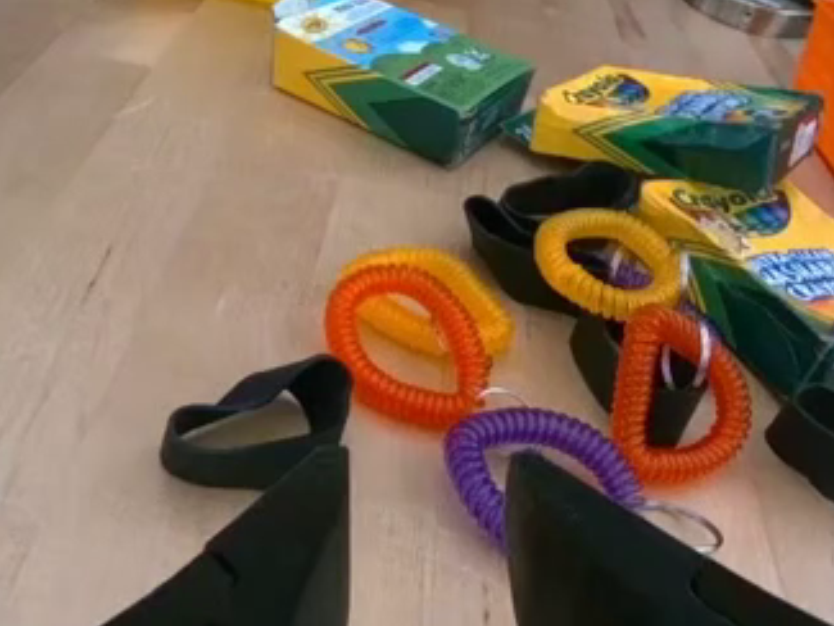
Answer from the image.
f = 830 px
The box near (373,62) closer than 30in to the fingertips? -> Yes
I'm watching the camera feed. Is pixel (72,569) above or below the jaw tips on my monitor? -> Below
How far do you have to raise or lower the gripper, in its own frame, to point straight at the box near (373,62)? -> 1.7in up
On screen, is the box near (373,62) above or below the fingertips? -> Above
